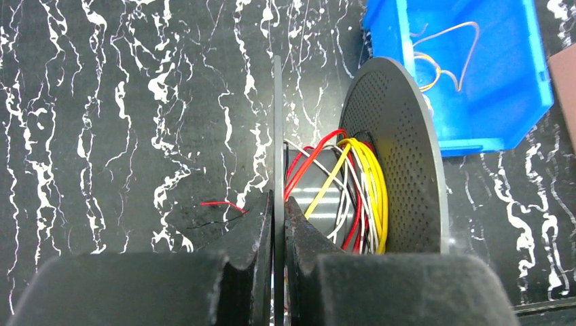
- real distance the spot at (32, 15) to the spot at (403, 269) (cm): 57.5
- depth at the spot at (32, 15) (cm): 41.2
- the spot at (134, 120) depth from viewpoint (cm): 39.6
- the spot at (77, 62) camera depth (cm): 40.5
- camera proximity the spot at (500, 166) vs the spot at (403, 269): spot at (403, 269)
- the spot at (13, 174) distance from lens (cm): 38.1
